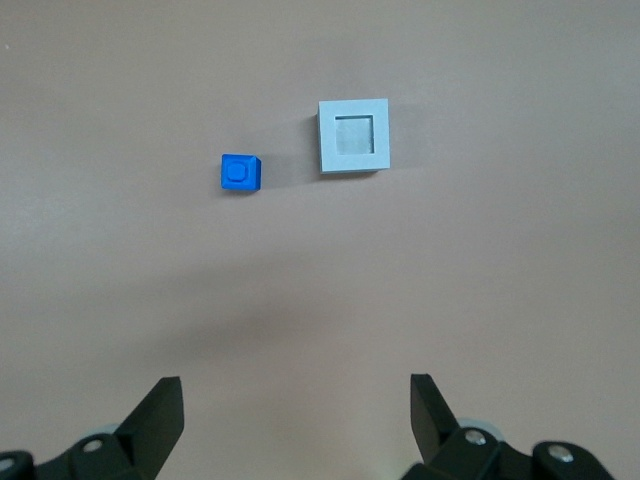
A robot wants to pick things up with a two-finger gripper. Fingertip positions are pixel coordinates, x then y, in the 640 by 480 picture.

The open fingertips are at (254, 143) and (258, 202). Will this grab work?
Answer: Yes

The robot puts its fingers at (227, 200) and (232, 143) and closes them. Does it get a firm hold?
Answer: Yes

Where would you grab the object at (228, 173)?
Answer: [[217, 172], [265, 174]]

